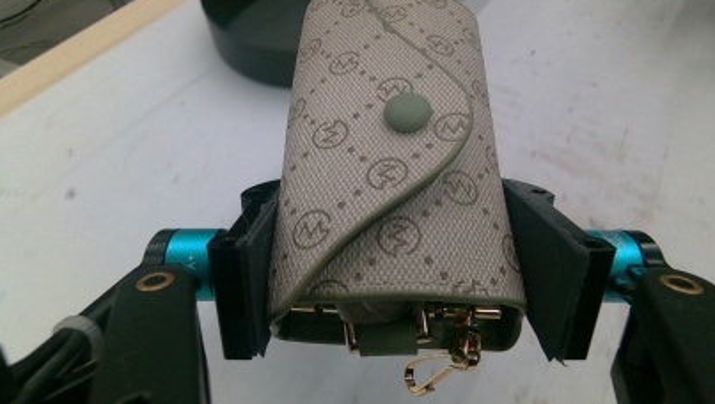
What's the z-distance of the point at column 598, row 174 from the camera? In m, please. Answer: 0.213 m
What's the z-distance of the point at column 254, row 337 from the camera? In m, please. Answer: 0.080 m
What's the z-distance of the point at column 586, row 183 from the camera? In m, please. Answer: 0.210 m
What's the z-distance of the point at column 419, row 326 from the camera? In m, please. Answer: 0.084 m
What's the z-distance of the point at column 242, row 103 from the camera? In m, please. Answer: 0.251 m
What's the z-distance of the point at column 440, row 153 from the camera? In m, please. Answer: 0.084 m
